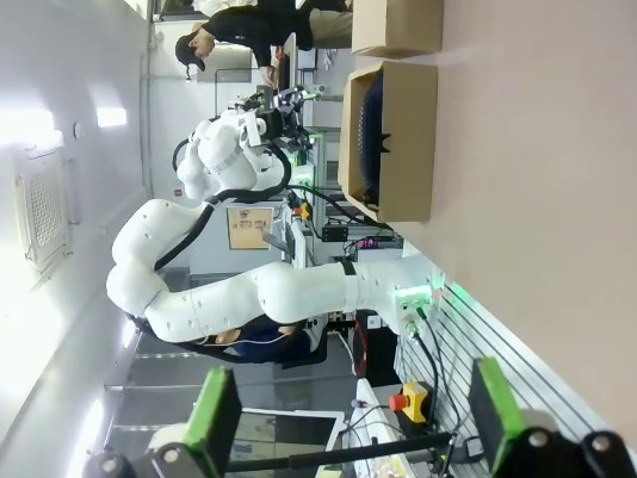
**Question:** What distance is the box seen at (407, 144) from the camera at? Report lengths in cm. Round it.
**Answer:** Roughly 61 centimeters.

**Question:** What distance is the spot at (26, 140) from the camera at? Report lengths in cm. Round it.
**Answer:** Roughly 238 centimeters.

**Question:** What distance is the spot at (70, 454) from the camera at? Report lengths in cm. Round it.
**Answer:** Roughly 268 centimeters.

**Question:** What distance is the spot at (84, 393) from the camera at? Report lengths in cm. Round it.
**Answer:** Roughly 313 centimeters.

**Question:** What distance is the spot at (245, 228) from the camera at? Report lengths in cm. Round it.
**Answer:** Roughly 343 centimeters.

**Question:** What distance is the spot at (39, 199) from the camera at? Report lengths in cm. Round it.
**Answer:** Roughly 260 centimeters.

